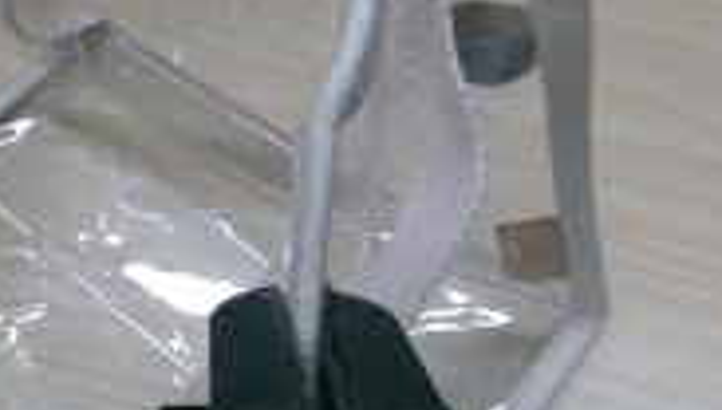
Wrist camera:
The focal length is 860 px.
Tell me how far into the scene the point at (574, 364) sits, measured from the camera.
Options: 291 millimetres | 203 millimetres
291 millimetres
Find the real distance, not the image one, between the point at (274, 9) and the point at (100, 266).
Options: 80 millimetres | 145 millimetres
145 millimetres
dist the point at (179, 321) to the point at (574, 364)?
Options: 134 millimetres | 38 millimetres | 72 millimetres | 251 millimetres
134 millimetres
From the camera, how far is the point at (668, 92)?
Options: 50 millimetres | 359 millimetres | 97 millimetres | 186 millimetres
359 millimetres
Is the distance from the camera to the point at (100, 266) greater than the distance to the point at (274, 9)?
Options: No | Yes
No
